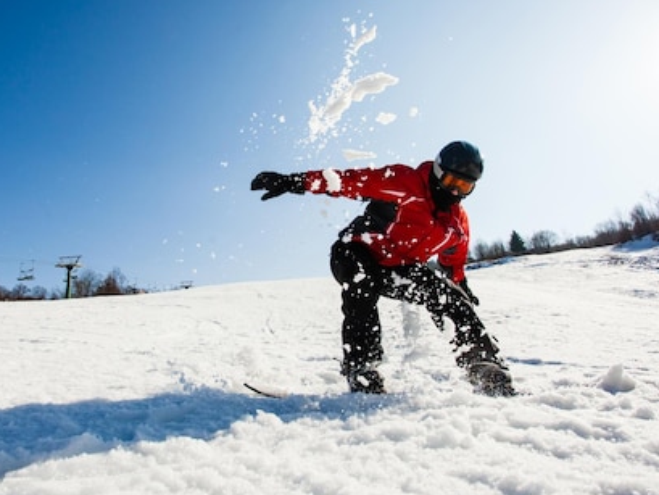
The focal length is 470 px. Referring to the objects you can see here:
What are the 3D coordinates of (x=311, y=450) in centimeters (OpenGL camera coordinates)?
(-8, -79, -188)

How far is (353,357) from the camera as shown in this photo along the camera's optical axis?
327 centimetres

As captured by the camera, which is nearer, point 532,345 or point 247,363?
point 247,363

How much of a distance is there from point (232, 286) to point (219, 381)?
34.2ft

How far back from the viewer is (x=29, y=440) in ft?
6.16

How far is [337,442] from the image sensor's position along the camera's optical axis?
6.47ft

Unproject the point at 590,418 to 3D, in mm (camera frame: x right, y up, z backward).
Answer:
(1134, -749, -2313)

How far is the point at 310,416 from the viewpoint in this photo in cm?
240

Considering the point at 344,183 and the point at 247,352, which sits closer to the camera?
the point at 344,183

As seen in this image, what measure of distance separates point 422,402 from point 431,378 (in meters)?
0.89

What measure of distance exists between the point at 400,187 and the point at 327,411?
1.62 m

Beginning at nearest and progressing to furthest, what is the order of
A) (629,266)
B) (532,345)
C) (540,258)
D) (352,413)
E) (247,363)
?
(352,413) < (247,363) < (532,345) < (629,266) < (540,258)

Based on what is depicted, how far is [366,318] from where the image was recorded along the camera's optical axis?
130 inches

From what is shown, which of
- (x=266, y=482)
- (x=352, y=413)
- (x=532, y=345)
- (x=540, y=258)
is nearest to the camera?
(x=266, y=482)

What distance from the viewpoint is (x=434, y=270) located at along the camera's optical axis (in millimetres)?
3612

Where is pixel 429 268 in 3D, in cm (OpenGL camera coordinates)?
(71, -15, -360)

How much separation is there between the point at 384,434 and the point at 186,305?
24.1ft

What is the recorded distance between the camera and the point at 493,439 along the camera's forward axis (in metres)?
2.01

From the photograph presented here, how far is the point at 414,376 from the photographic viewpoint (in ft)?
11.5

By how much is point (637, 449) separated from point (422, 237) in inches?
70.3

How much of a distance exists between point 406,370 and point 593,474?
208 cm

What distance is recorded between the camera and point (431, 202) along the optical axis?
11.2ft

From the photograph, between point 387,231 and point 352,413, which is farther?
point 387,231
